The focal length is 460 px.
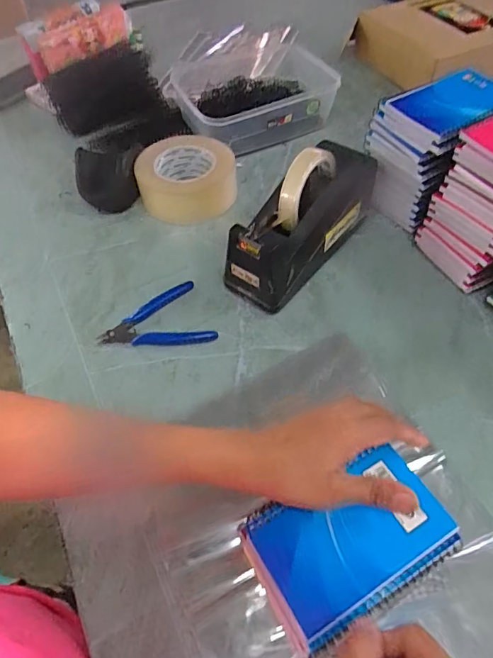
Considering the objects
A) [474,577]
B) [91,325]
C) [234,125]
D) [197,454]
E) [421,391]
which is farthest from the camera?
[234,125]

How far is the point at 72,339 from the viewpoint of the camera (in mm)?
503

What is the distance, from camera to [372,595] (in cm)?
30.5

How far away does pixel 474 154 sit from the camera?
1.542 ft

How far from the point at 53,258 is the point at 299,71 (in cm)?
53.8

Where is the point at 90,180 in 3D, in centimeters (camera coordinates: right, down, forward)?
(-21.7, -20.6, 63.6)

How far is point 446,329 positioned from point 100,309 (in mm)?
388

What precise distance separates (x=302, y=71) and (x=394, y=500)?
0.748 meters

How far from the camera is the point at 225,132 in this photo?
2.190 ft

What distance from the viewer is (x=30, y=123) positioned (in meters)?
0.796

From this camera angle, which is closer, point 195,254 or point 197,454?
point 197,454

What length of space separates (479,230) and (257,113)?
1.149 ft

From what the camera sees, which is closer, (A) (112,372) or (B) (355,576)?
(B) (355,576)

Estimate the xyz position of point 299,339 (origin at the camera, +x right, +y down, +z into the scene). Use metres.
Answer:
(0.057, 0.011, 0.495)

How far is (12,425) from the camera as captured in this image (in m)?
0.283

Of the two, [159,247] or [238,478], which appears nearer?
[238,478]

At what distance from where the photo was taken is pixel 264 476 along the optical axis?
0.991 feet

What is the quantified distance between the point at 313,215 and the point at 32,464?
36.7cm

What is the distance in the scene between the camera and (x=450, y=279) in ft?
1.772

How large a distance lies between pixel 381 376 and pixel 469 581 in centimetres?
18.6

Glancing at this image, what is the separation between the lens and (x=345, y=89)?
2.816 ft

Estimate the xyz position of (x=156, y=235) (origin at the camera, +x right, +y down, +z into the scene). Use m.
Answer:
(-0.120, -0.124, 0.606)

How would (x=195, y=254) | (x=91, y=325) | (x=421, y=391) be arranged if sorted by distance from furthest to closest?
(x=195, y=254) → (x=91, y=325) → (x=421, y=391)
